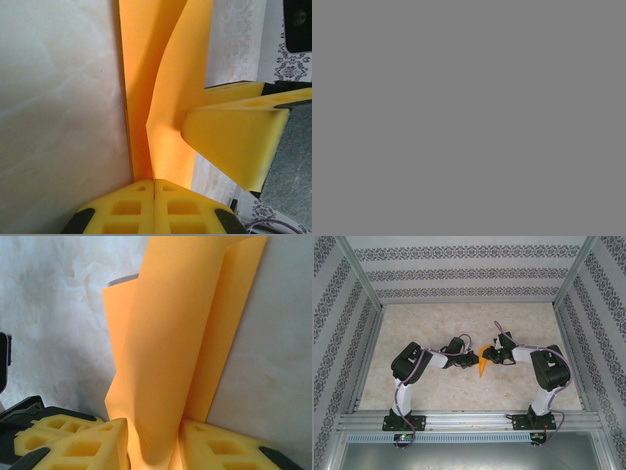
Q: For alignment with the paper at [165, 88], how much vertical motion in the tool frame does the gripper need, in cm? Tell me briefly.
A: Approximately 4.5 centimeters up.
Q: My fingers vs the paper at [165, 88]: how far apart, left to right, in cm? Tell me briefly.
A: Should be 0.5 centimeters right.
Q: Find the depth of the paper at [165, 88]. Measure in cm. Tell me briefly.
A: 9.1 centimeters from the camera.
